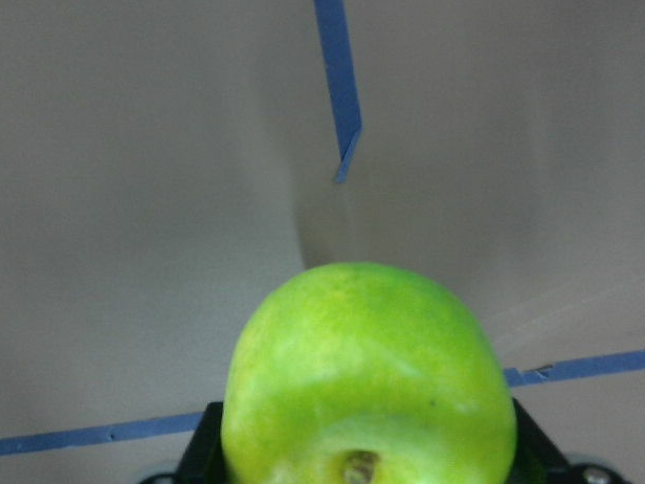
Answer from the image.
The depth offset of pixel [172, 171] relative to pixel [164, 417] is -4.1 cm.
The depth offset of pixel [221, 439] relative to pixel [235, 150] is -5.4 cm.
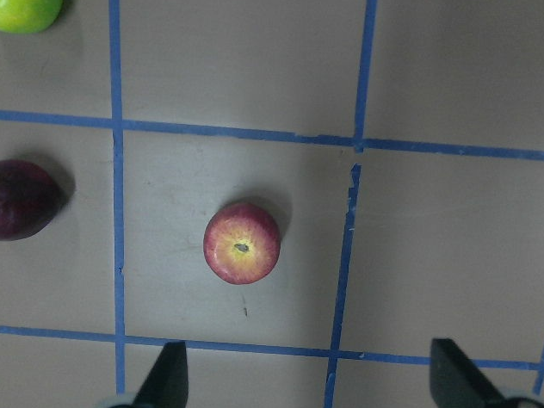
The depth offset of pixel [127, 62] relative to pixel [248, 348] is -6.8 cm.
